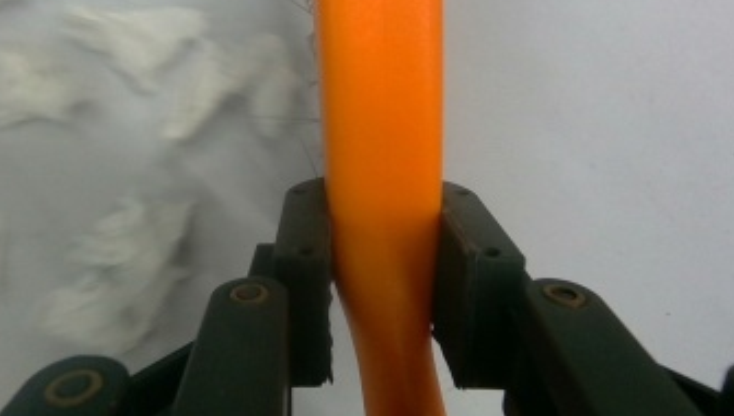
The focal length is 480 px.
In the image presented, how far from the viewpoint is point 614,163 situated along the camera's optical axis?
19.6 centimetres

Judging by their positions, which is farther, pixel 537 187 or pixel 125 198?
pixel 537 187

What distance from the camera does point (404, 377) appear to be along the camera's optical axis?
96 mm

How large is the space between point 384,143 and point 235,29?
106 millimetres

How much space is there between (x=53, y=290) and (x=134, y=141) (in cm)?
5.7

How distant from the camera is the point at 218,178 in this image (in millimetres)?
164

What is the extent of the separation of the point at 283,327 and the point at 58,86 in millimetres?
139

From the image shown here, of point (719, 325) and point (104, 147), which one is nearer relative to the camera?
point (104, 147)

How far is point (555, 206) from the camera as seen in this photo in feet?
0.627

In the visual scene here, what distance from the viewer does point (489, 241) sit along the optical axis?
3.20 inches

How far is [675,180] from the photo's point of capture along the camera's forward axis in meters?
0.202

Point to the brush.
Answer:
(386, 95)

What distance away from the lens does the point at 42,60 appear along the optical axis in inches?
5.88

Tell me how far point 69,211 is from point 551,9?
19.3 cm

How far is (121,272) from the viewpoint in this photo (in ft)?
0.520

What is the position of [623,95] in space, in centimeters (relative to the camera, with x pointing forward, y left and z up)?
(19.6, -10.2, 4.5)

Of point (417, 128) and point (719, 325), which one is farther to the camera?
point (719, 325)

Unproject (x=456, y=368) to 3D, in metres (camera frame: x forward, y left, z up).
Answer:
(0.084, -0.015, -0.028)
